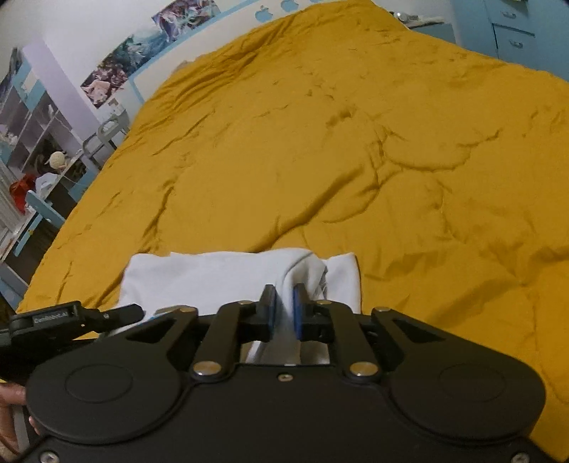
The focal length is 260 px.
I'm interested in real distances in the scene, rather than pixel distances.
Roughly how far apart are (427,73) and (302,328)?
0.426m

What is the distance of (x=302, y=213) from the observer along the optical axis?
0.216 m

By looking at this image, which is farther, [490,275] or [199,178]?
[199,178]

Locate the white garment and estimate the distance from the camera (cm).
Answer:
(213, 274), 18.0 cm

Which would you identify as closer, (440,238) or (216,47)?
(440,238)

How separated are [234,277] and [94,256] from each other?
41.9 centimetres

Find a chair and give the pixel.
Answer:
(43, 207)

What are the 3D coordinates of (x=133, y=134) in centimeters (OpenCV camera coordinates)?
(-80.5, -51.0, 114.0)

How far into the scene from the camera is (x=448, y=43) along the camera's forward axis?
458mm

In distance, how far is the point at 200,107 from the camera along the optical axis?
0.937 meters

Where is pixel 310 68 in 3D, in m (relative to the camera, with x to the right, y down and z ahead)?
(0.062, -0.441, 0.609)

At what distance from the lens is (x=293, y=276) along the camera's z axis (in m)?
0.132

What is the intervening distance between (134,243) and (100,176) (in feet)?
2.925

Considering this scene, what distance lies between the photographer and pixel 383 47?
1.745ft

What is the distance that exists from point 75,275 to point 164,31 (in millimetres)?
1549

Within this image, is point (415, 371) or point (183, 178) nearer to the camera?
point (415, 371)

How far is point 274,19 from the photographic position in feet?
3.643

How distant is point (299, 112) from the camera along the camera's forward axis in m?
0.384

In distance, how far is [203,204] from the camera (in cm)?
32.3

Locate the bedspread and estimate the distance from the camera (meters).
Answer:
(355, 142), 0.248 meters
